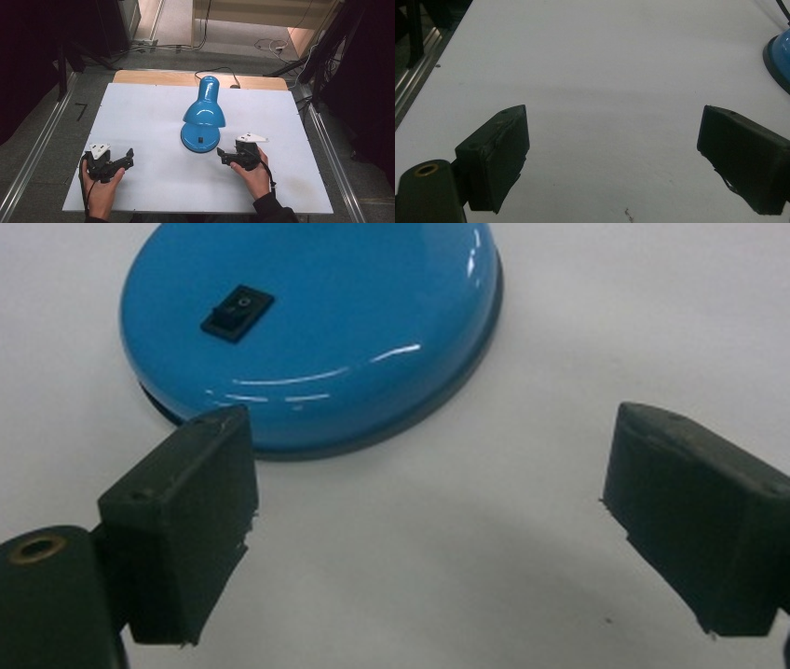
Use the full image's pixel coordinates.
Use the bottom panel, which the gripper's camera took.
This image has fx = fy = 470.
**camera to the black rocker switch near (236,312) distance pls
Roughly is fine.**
Looks like 152 mm.

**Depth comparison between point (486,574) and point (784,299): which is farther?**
It would be point (784,299).

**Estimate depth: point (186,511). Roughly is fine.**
About 70 mm from the camera.

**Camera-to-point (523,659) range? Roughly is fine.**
Roughly 118 mm.

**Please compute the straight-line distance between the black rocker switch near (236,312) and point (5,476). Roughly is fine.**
I'd say 101 mm.

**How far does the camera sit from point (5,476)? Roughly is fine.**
Somewhere near 165 mm.

